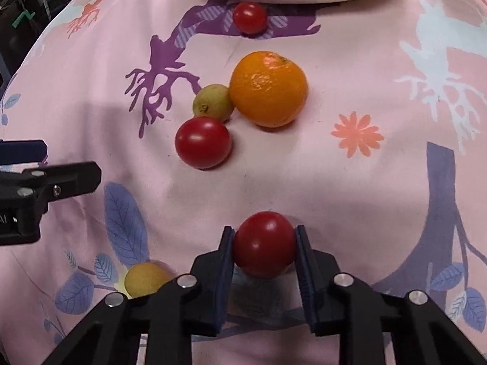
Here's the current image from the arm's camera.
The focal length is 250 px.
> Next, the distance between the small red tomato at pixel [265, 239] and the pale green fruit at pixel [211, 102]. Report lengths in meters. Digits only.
0.088
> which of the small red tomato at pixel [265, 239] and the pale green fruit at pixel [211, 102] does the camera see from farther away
pale green fruit
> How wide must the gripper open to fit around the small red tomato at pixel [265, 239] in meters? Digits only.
0.030
